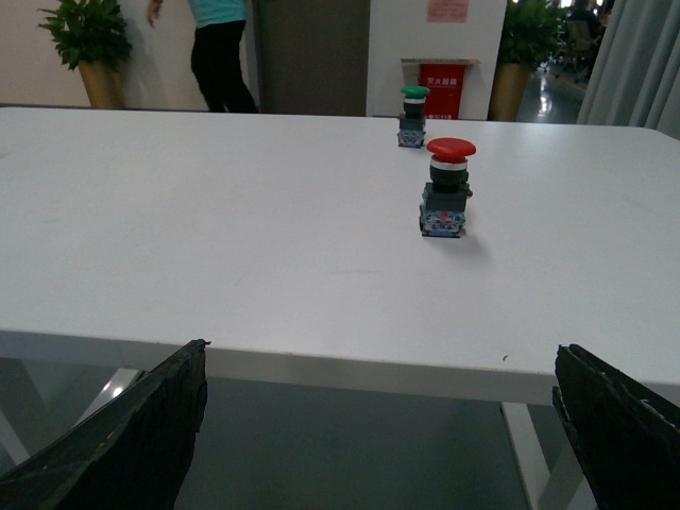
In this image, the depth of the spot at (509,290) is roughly 30.5 cm.
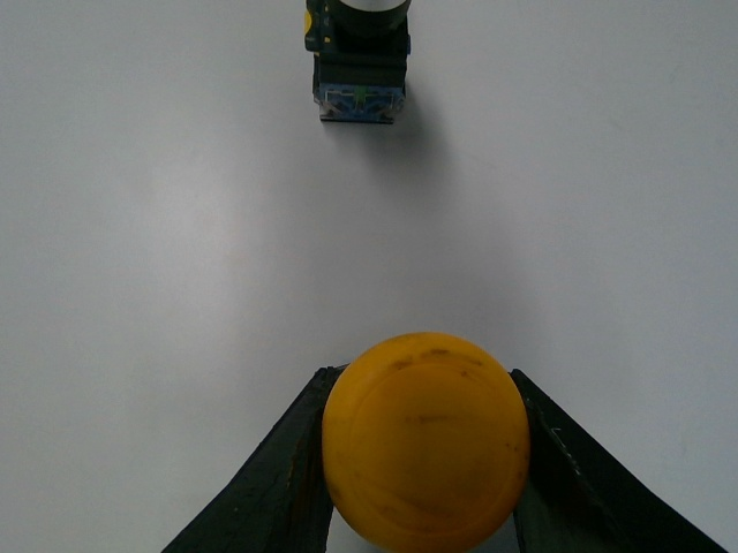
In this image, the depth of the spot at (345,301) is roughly 17.9 cm.
